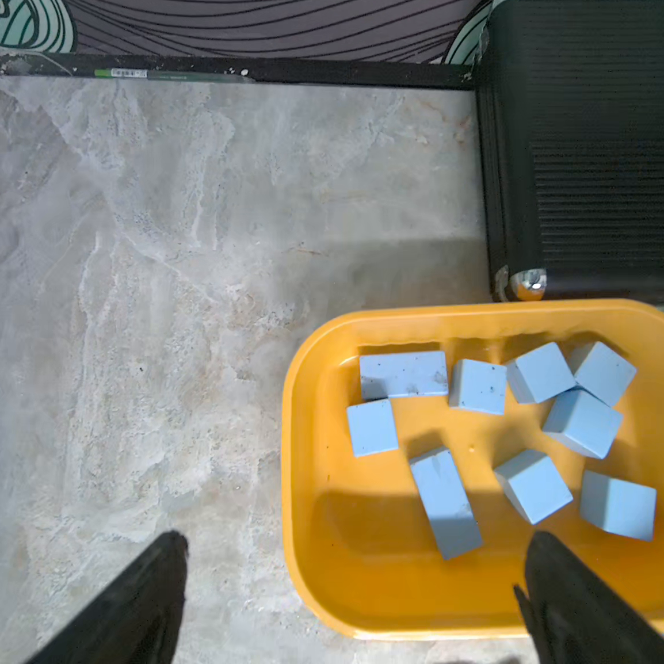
Say which of the blue building block at pixel (616,502) and the yellow tray at pixel (374,581) is closer to the gripper's fingertips.
A) the blue building block
B) the yellow tray
=> B) the yellow tray
